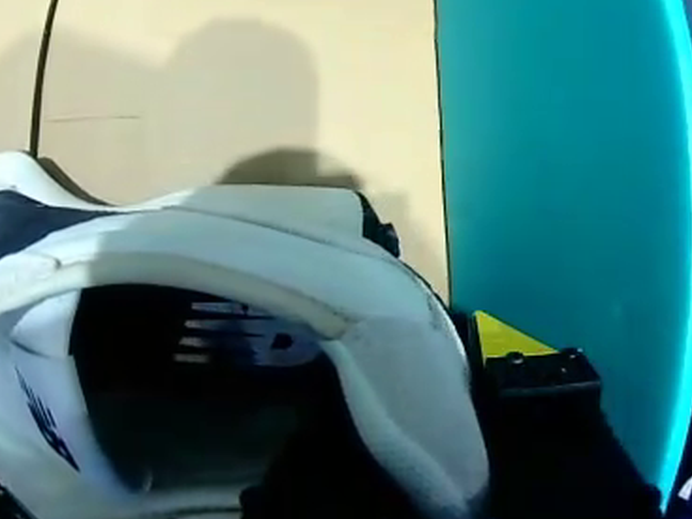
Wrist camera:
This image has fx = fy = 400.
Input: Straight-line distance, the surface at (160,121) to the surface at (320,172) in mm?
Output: 80 mm
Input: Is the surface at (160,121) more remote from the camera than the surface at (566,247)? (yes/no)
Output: yes
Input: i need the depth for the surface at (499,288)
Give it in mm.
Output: 154 mm
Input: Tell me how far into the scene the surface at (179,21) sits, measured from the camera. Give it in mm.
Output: 154 mm
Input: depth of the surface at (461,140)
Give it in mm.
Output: 166 mm
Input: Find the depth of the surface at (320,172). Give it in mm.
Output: 180 mm
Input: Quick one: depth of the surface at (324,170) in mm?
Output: 180 mm
